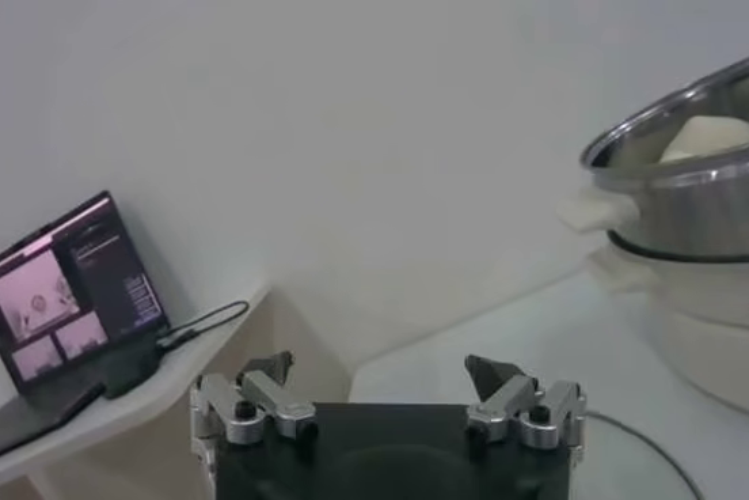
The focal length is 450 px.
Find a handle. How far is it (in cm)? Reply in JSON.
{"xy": [597, 211], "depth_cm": 35.4}
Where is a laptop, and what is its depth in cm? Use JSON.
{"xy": [64, 295], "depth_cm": 77.8}
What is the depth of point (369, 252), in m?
0.728
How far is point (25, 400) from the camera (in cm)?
77.2
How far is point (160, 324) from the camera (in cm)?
75.4
